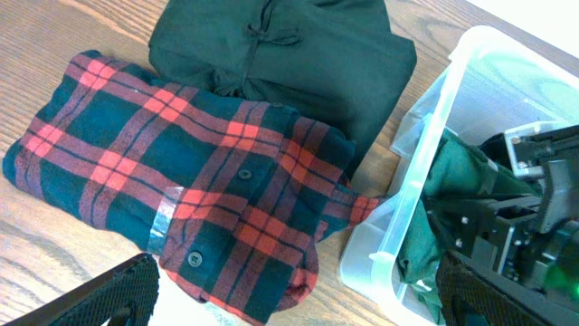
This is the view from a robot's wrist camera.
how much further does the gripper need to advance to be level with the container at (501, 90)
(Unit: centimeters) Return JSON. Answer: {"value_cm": 24.5}
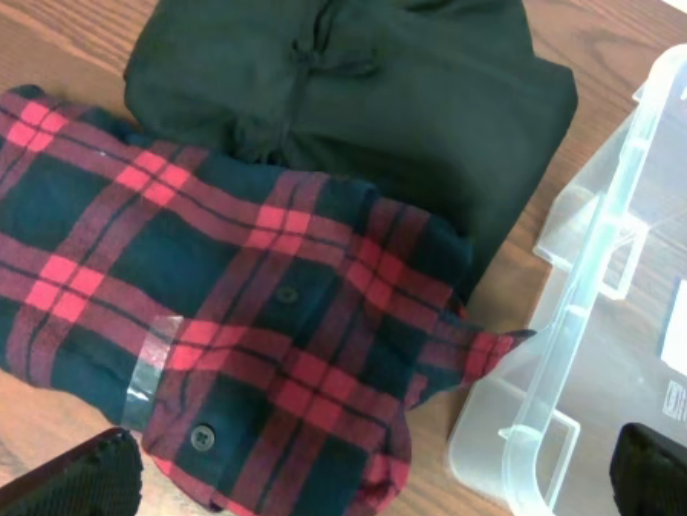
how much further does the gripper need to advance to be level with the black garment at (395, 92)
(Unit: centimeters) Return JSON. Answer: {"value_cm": 27.4}
